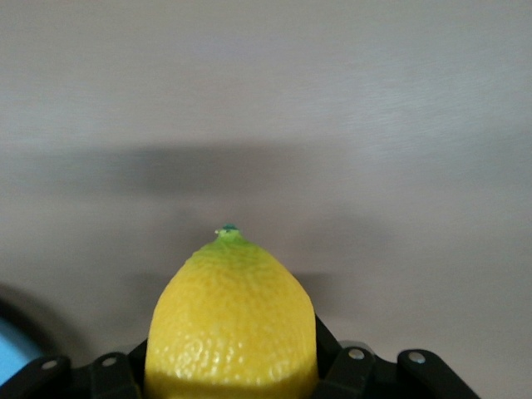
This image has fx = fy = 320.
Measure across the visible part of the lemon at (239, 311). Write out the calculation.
Actual size ~ 5.4 cm
Endpoints: (154, 311), (313, 311)
Size in pixels = 313 - 154 = 159 px
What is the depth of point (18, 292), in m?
0.21
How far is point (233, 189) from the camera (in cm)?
19.2
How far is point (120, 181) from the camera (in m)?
0.20
